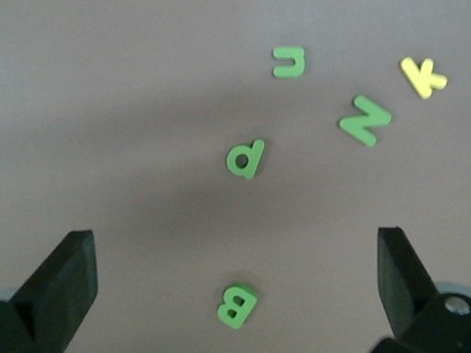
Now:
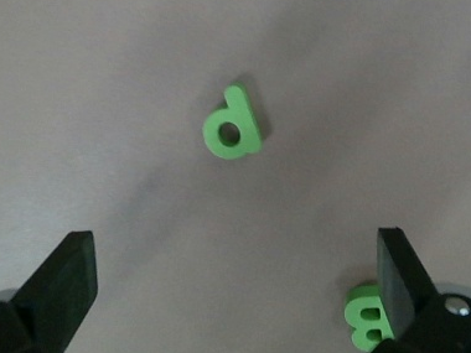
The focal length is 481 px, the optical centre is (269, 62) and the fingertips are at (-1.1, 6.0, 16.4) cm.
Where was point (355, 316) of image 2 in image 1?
[229, 299]
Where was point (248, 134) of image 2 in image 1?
[252, 165]
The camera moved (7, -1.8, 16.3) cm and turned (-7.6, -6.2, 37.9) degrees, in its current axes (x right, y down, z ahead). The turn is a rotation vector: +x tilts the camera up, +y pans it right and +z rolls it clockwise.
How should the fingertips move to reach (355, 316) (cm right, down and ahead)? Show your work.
Same point in image 1: (229, 299)
Lens distortion: small
Without the rotation = (229, 299) rotated by (7.6, 6.2, -37.9) degrees = (406, 191)
Disparity in y = 191 − 316 = -125 px
Pixels from centre = 191 − 62 = 129 px
Depth = (focal length × move down − pixels from centre × move ahead) ÷ disparity = (481 × (-1.8) − 129 × 16.3) ÷ (-125) = (-865.8 − 2102.7) ÷ (-125) = -2968.5 ÷ (-125) = 23.7 cm
Right of the camera = (x − centre x) × depth ÷ focal length = (355 − 269) × 23.7 ÷ 481 = 4.2 cm
Down from the camera = (y − centre y) × depth ÷ focal length = (316 − 62) × 23.7 ÷ 481 = 12.5 cm
From the fingertips = (right, down, depth) − fingertips = (4.2, 12.5, 23.7) − (-1.1, 6.0, 16.4) = (5.3, 6.5, 7.3) cm
If I closed now, would that point be between the fingertips? no
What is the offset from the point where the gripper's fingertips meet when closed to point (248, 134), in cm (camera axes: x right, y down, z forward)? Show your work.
Same point in image 1: (252, 165)
Lens distortion: small
Without the rotation = (252, 165) rotated by (7.6, 6.2, -37.9) degrees = (346, 77)
Disparity in x = 346 − 248 = 98 px
Pixels from centre = 346 − 269 = 77 px
Depth = (focal length × move right − pixels from centre × move ahead) ÷ disparity = (481 × 7 − 77 × 16.3) ÷ 98 = (3367 − 1255.1) ÷ 98 = 2111.9 ÷ 98 = 21.6 cm
Right of the camera = (x − centre x) × depth ÷ focal length = (248 − 269) × 21.6 ÷ 481 = -0.9 cm
Down from the camera = (y − centre y) × depth ÷ focal length = (134 − 62) × 21.6 ÷ 481 = 3.2 cm
From the fingertips = (right, down, depth) − fingertips = (-0.9, 3.2, 21.6) − (-1.1, 6.0, 16.4) = (0.2, -2.8, 5.2) cm
If I closed now, would that point be between the fingertips? no
